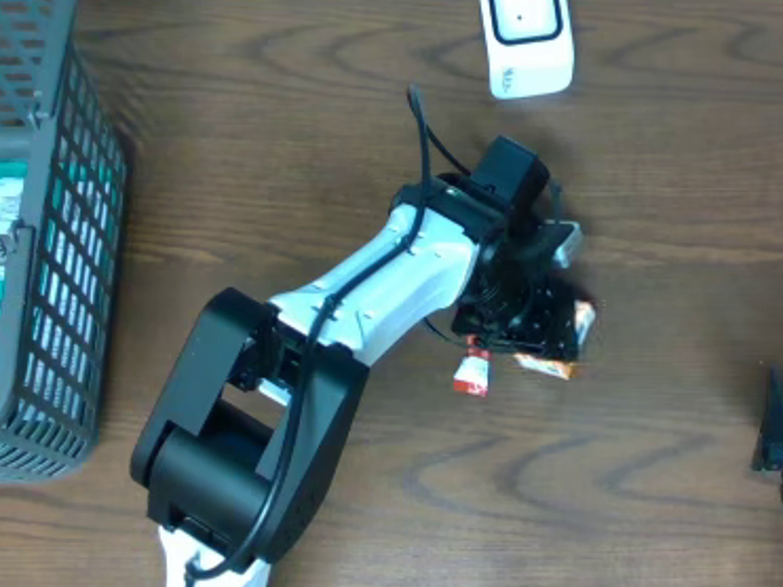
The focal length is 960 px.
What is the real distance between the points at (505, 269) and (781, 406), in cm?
23.8
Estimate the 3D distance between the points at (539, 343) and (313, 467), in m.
0.33
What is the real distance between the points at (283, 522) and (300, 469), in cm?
3.2
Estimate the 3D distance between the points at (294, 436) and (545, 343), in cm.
33.8
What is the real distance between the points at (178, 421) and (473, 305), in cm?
32.1
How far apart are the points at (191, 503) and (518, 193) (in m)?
0.36
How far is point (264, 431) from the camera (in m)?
0.53
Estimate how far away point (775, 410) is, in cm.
73.3
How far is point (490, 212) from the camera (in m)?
0.68
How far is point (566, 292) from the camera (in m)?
0.80
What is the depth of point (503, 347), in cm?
82.7
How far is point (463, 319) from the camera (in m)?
0.85
